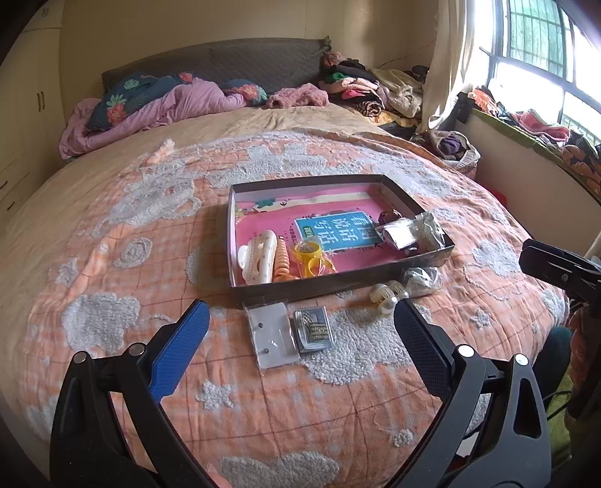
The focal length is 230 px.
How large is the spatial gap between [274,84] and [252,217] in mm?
1841

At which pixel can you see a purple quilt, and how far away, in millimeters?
(150, 109), 1039 millimeters

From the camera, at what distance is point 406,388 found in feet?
0.576

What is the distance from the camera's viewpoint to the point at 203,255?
0.305m

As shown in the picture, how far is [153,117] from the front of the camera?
1078 millimetres

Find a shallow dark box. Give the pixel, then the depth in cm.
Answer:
(263, 291), 23.1 cm

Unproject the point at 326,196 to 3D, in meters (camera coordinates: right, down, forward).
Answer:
(0.050, -0.080, 0.427)

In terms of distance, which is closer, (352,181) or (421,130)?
(352,181)

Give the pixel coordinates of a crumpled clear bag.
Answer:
[421, 280]

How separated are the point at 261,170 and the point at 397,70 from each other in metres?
2.151

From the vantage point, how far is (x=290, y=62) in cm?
159.3

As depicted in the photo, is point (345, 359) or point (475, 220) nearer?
point (345, 359)

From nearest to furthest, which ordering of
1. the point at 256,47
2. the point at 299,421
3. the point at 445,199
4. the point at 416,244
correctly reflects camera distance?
the point at 299,421, the point at 416,244, the point at 445,199, the point at 256,47

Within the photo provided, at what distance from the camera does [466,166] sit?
47.73 inches

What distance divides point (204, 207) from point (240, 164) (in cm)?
20.1

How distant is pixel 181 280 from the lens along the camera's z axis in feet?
0.877

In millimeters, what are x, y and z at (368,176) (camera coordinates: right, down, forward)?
(138, -125, 439)

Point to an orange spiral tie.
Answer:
[282, 261]

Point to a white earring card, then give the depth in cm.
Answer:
(272, 336), 21.2 cm

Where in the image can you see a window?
(545, 56)

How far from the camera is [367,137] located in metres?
0.806

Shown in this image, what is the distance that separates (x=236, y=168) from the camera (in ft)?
1.722

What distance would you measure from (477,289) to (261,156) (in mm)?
579
